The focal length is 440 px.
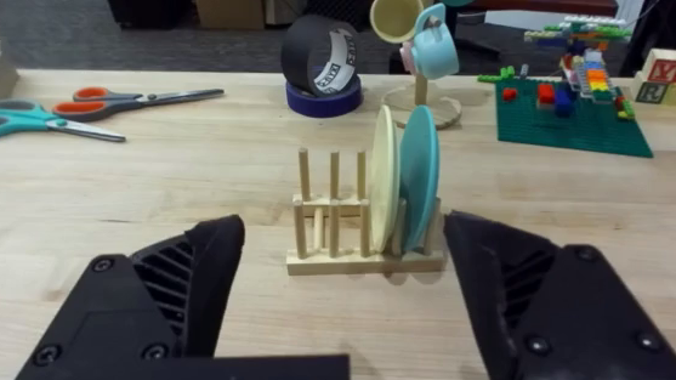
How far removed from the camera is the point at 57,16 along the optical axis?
11.343ft

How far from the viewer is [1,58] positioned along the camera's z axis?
2.023 feet

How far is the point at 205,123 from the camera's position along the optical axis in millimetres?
544

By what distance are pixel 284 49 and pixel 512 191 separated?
0.301m

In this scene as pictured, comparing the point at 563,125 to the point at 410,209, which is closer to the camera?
the point at 410,209

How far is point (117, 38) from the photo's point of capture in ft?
10.129

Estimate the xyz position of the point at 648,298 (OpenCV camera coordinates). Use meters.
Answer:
(0.238, 0.083, 0.337)

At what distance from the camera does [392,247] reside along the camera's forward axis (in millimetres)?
349

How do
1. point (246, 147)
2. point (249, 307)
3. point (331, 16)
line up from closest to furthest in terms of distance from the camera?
point (249, 307) → point (246, 147) → point (331, 16)

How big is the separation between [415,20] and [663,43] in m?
2.209

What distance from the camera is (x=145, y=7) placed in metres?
3.087

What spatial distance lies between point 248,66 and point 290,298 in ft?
8.355

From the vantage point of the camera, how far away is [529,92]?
58.1cm

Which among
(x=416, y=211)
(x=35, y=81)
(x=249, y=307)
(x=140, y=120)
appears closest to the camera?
(x=416, y=211)

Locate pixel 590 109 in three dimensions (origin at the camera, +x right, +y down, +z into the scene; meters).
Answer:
(0.312, -0.099, 0.546)

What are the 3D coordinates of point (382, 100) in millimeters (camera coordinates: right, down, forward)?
(57, -114, 562)

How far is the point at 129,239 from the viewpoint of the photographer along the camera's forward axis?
0.396 meters

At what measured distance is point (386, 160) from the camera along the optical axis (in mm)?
309

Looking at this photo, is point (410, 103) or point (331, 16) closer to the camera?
point (410, 103)

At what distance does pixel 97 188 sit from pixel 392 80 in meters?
0.393

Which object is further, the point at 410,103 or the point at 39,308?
the point at 410,103

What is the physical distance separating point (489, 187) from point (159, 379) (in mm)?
397

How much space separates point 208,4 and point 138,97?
9.230 ft
